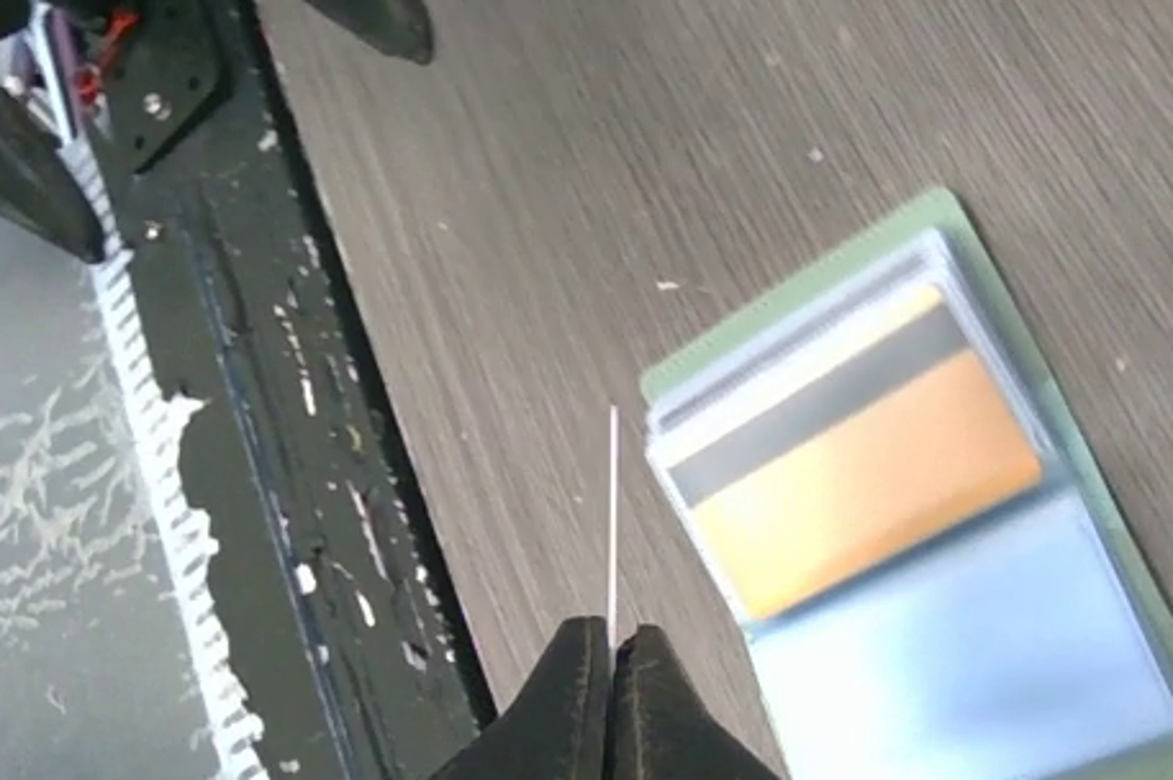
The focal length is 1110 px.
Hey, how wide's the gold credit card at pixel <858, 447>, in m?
0.058 m.
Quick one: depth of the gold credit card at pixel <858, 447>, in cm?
27.9 cm.
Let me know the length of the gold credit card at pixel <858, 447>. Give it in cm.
8.7 cm.
